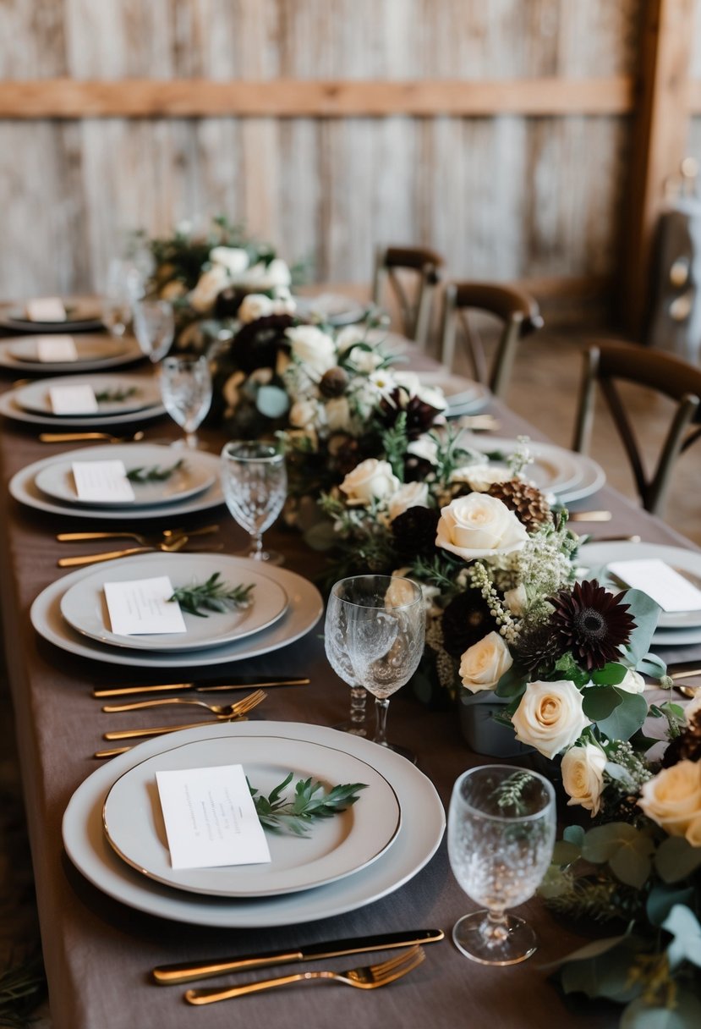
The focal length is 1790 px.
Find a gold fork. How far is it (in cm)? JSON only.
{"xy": [347, 977], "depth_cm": 133.3}
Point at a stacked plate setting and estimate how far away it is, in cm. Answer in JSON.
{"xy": [294, 866], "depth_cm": 141.6}
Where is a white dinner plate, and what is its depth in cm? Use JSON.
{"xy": [279, 906], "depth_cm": 137.3}
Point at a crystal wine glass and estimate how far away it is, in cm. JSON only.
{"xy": [500, 857], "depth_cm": 129.4}
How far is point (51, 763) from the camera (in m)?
1.599
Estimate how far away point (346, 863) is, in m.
1.412
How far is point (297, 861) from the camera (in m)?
1.426
